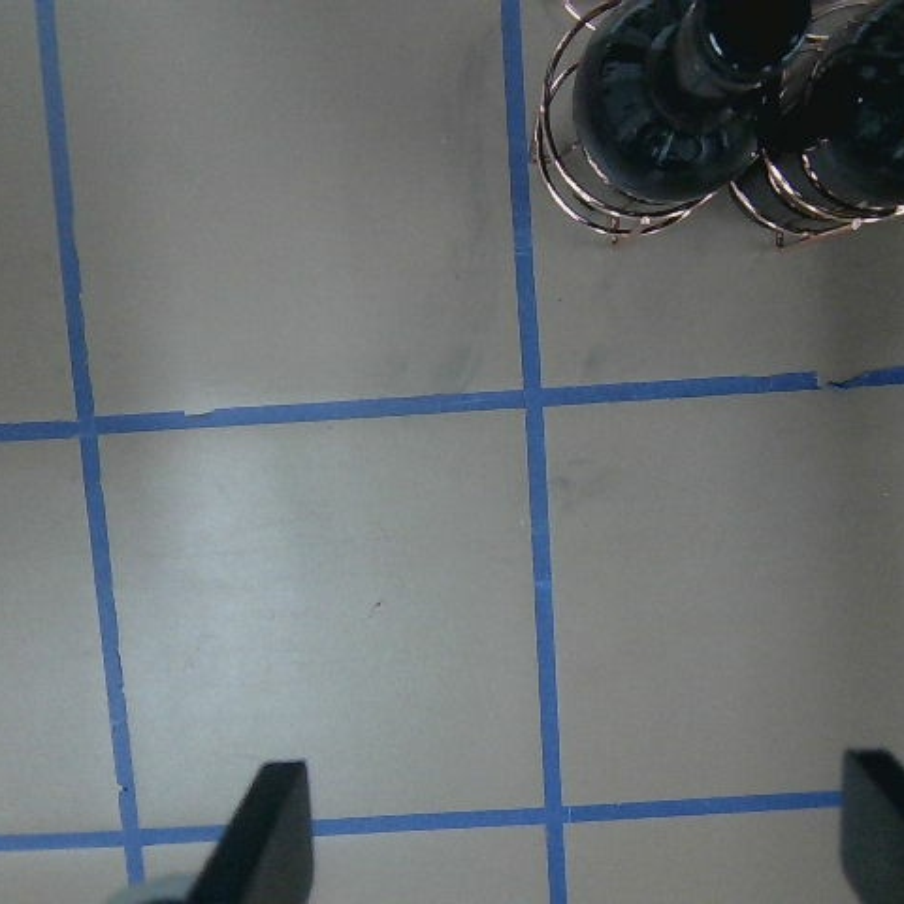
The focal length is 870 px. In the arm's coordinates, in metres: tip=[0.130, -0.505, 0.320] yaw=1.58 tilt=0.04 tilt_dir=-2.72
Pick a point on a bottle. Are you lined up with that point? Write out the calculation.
Bottle: at (675, 74)
Where the gripper would land: (538, 524)
Offset right in the picture ≈ 0.043 m
Offset up in the picture ≈ 0.173 m
Picture right, in the arm's axes = (cos(yaw), sin(yaw)) = (cos(1.58), sin(1.58)) = (-0.009, 1.000)
Picture up, in the arm's axes = (-sin(yaw), cos(yaw)) = (-1.000, -0.009)
Move = offset right × picture right + offset up × picture up = 0.043 × (-0.009, 1.000) + 0.173 × (-1.000, -0.009) = (-0.173, 0.041) m
Goal = tip + move = (0.130, -0.505) + (-0.173, 0.041) = (-0.043, -0.464) m
Length of the move = √((-0.173)² + 0.041²) = 0.178 m
Lined up (within 0.02 m)? 0.178 ≥ 0.02, so no
